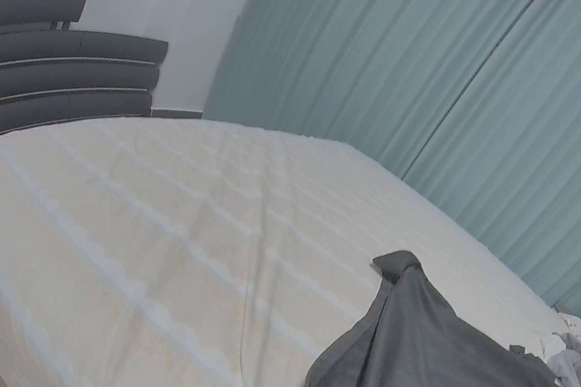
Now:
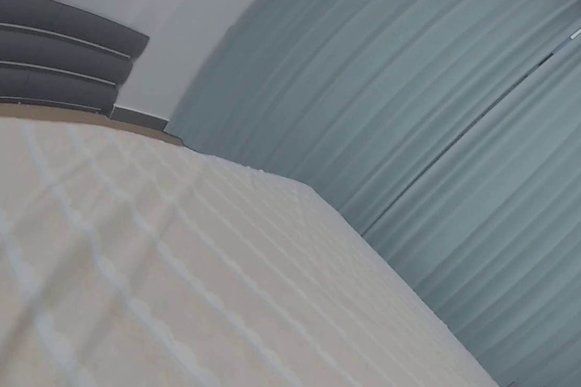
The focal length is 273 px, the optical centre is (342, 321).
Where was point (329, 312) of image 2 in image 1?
[395, 222]
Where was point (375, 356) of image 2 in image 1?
[430, 248]
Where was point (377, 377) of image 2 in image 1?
[434, 258]
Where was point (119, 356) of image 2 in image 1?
[307, 224]
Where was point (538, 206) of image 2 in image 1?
[556, 131]
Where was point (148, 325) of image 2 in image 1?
[312, 215]
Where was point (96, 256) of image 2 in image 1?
[270, 186]
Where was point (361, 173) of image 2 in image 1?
[390, 126]
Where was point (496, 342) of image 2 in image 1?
[536, 263]
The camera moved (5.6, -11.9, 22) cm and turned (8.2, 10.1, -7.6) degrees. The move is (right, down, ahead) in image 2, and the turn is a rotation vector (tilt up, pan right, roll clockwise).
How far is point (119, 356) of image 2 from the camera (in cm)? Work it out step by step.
In image 1: (307, 224)
Lens distortion: too large to triangulate
Depth ≈ 15.9 cm
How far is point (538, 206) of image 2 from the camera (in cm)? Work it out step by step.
In image 1: (556, 131)
Lens distortion: too large to triangulate
Depth ≈ 117.0 cm
